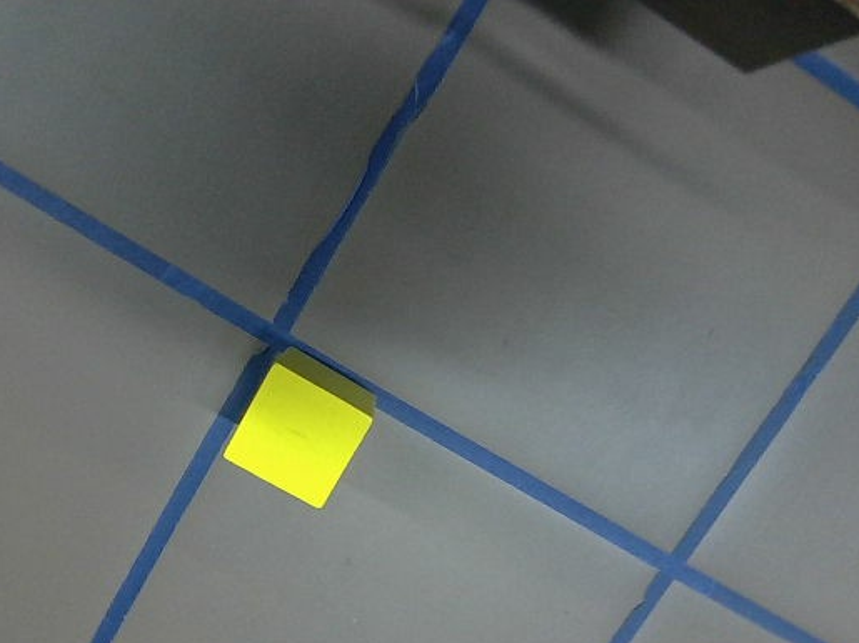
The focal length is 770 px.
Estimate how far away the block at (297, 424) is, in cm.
33.4
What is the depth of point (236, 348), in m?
0.381
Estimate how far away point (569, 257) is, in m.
0.373
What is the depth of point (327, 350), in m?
0.382
